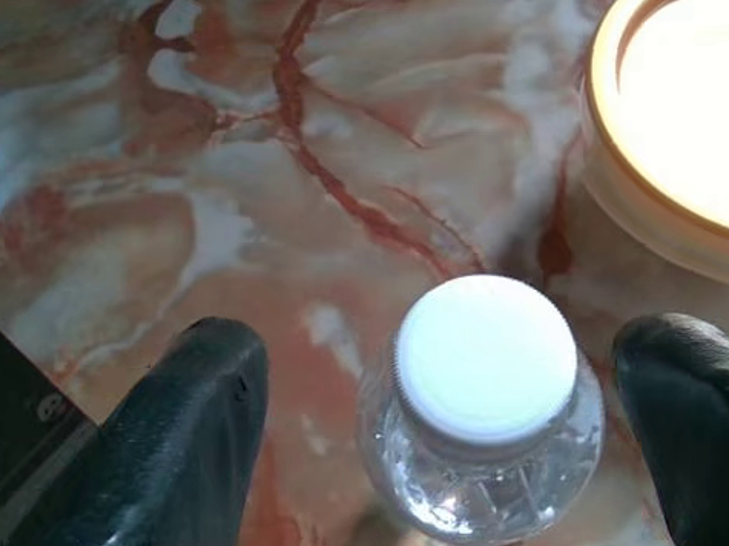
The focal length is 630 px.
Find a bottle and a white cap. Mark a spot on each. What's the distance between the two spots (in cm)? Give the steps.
Bottle: pixel (479, 433), depth ≈ 9.1 cm
White cap: pixel (485, 350), depth ≈ 9.5 cm
Difference across the image ≈ 1.2 cm
Depth difference = 9.5 - 9.1 = 0.4 cm
Distance = √(difference across the image² + depth difference²) = √(1.2² + 0.4²) = 1.3 cm
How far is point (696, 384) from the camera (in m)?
0.077
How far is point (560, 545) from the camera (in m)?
0.207
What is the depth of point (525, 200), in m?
0.259
